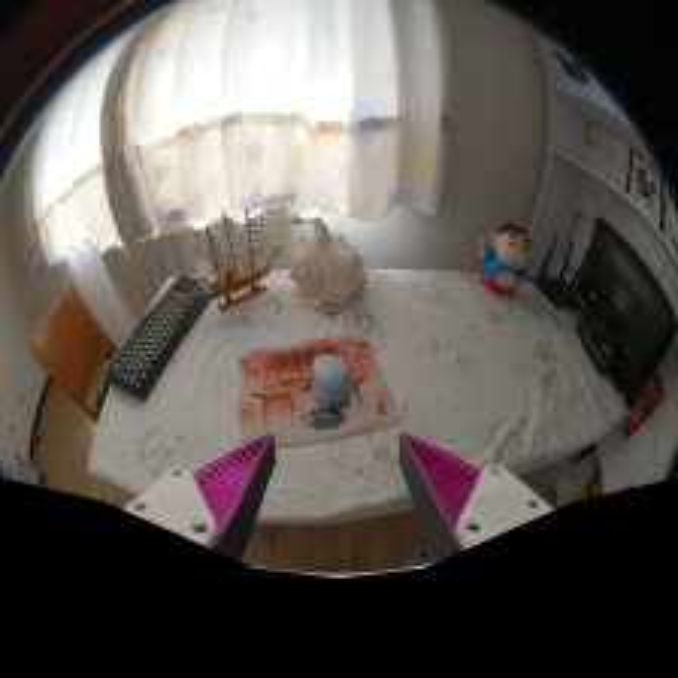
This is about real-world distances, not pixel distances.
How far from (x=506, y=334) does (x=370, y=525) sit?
0.891 metres

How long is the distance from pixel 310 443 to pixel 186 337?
14.24 inches

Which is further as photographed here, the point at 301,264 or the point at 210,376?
the point at 301,264

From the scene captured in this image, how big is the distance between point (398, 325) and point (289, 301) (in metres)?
0.259

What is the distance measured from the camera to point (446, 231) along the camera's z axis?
2.833 ft

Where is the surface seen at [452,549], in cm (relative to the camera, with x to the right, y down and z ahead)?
(3.7, 6.8, 5.8)

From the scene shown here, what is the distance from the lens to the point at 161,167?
0.582 m

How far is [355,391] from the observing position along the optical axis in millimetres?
455

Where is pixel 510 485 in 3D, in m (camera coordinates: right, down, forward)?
(0.070, 0.061, 0.078)

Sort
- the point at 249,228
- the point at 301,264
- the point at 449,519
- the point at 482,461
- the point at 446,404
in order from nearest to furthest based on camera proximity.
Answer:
the point at 449,519 < the point at 482,461 < the point at 446,404 < the point at 249,228 < the point at 301,264

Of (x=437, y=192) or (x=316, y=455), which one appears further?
(x=437, y=192)

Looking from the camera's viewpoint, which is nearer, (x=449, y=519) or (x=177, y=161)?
(x=449, y=519)

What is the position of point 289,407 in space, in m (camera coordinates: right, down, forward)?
(-0.084, 0.115, 0.427)

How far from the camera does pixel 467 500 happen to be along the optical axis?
3.05 inches

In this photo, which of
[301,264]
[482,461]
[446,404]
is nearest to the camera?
[482,461]

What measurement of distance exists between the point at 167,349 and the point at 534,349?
2.799ft

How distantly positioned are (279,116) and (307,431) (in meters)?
0.825

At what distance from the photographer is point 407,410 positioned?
434 millimetres

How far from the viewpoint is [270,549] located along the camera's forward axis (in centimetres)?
78.7

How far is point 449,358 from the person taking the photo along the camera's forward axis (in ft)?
1.693

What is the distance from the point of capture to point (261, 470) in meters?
0.118

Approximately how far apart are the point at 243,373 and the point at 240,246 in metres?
0.278

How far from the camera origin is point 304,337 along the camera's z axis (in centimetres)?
53.8
